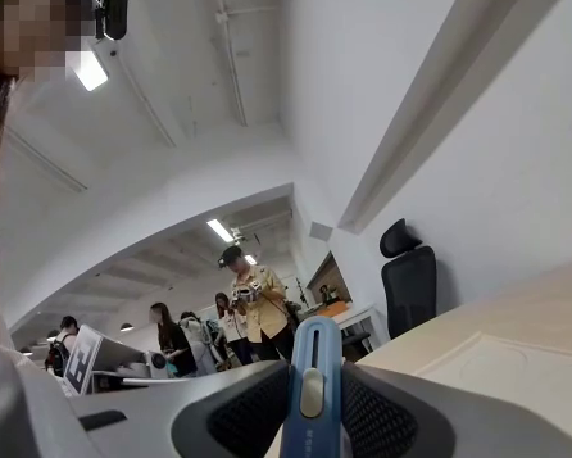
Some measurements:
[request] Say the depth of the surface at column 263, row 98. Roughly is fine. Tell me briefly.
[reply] 7 ft or so.
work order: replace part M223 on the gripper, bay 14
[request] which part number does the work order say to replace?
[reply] it says to replace part M223.
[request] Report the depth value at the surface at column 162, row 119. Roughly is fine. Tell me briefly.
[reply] 7 ft, roughly.
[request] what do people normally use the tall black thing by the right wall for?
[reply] sitting on
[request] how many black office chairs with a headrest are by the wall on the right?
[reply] there's one black chair with a headrest.
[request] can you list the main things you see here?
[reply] a blue cutter, gripper jaws, a chair, a wooden table, people, ceiling lights
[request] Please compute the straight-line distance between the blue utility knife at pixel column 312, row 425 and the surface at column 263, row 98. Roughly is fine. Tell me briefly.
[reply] About 9 ft apart.
